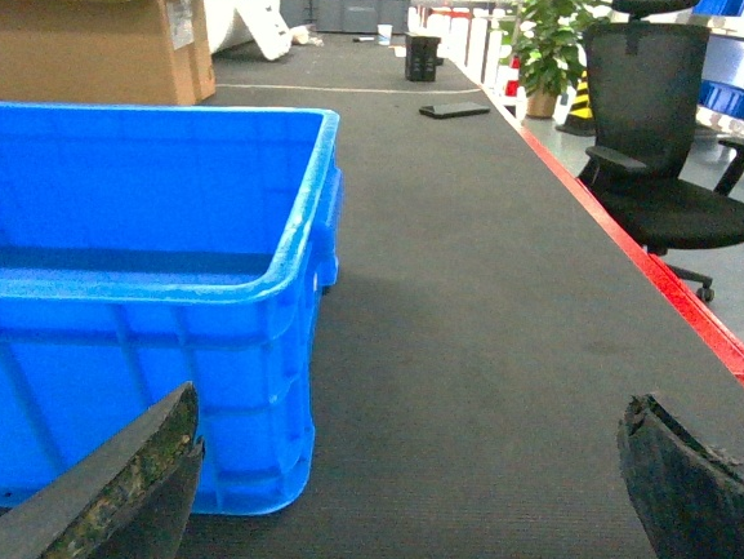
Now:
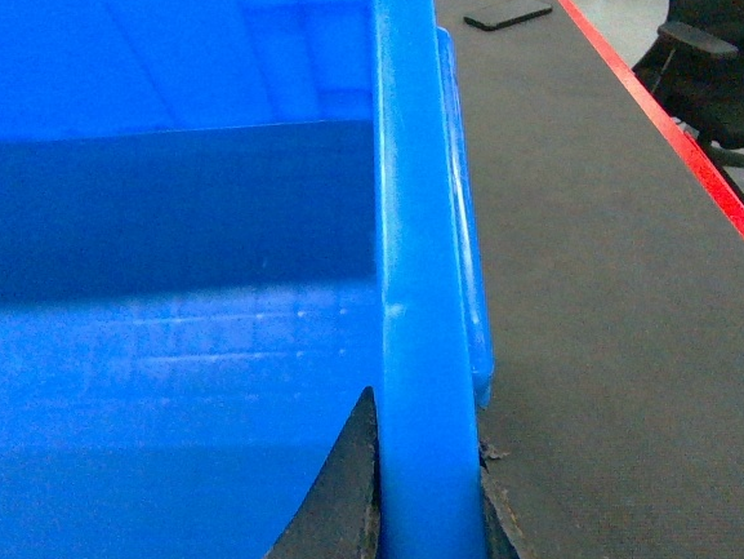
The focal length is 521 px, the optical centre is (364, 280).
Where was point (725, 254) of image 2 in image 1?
[591, 240]
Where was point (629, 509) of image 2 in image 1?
[486, 355]
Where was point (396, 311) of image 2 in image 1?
moved
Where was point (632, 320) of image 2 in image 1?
[512, 267]
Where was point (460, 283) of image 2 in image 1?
moved
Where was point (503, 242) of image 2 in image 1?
[423, 224]
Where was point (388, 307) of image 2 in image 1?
moved
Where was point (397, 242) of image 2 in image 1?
moved
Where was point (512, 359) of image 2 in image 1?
[415, 280]
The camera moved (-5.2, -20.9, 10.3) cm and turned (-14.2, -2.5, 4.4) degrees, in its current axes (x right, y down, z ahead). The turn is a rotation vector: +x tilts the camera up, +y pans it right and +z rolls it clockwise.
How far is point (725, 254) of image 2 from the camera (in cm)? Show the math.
In image 1: (591, 240)
Lens distortion: small
Corrected for the turn = (591, 240) rotated by (14.2, 2.5, -4.4) degrees = (623, 82)
Disparity in y = 82 - 254 = -172 px
Pixels from centre = 82 - 280 = -198 px
Depth = (focal length * move down - pixels from centre * move ahead) / disparity = (521 * (-20.9) - (-198) * 10.3) / (-172) = (-10888.9 - (-2039.4)) / (-172) = -8849.5 / (-172) = 51.5 cm
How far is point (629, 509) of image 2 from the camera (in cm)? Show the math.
In image 1: (486, 355)
Lens distortion: small
Corrected for the turn = (486, 355) rotated by (14.2, 2.5, -4.4) degrees = (510, 215)
Disparity in y = 215 - 509 = -294 px
Pixels from centre = 215 - 280 = -65 px
Depth = (focal length * move down - pixels from centre * move ahead) / disparity = (521 * (-20.9) - (-65) * 10.3) / (-294) = (-10888.9 - (-669.5)) / (-294) = -10219.4 / (-294) = 34.8 cm
